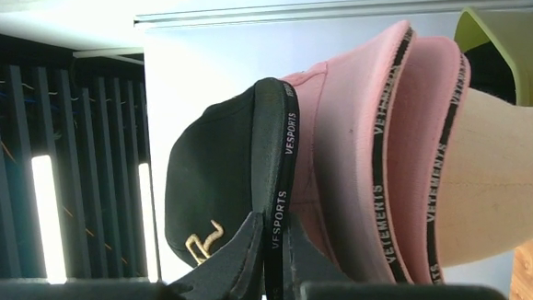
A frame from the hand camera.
| fingertip-to-pink hat located at (x=346, y=191) distance | 3 centimetres |
